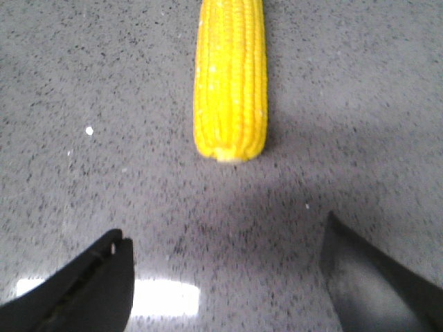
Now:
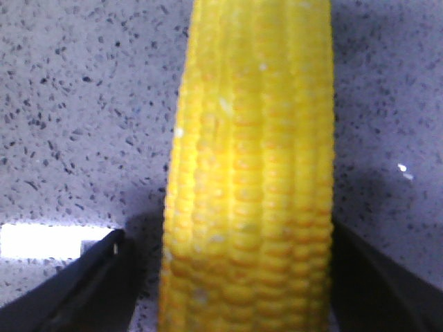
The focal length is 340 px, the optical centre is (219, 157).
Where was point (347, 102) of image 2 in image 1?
[278, 36]
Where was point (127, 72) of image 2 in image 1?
[173, 26]
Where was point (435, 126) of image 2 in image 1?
[322, 45]
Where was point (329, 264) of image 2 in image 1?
on the gripper
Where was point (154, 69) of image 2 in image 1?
[186, 25]
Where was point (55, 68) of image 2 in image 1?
[140, 26]
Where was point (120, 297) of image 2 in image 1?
on the gripper
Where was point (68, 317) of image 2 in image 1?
on the gripper
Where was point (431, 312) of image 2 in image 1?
on the gripper
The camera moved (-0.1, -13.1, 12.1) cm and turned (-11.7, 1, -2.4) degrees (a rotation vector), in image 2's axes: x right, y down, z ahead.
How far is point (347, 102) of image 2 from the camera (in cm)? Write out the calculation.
Same point in image 1: (278, 36)
Lens distortion: small
Corrected for the turn = (278, 36) rotated by (11.7, -1, 2.4) degrees = (285, -46)
Parallax in y = -46 − 102 = -148 px
Pixels from centre = -46 − 157 = -203 px
Depth = (focal length × move down − pixels from centre × move ahead) / parallax = (340 × (-13.1) − (-203) × 12.1) / (-148) = (-4454 − (-2456.3)) / (-148) = -1997.7 / (-148) = 13.5 cm
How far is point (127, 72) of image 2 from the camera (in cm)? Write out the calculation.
Same point in image 1: (173, 26)
Lens distortion: small
Corrected for the turn = (173, 26) rotated by (11.7, -1, 2.4) degrees = (169, -65)
Parallax in y = -65 − 72 = -137 px
Pixels from centre = -65 − 157 = -222 px
Depth = (focal length × move down − pixels from centre × move ahead) / parallax = (340 × (-13.1) − (-222) × 12.1) / (-137) = (-4454 − (-2686.2)) / (-137) = -1767.8 / (-137) = 12.9 cm
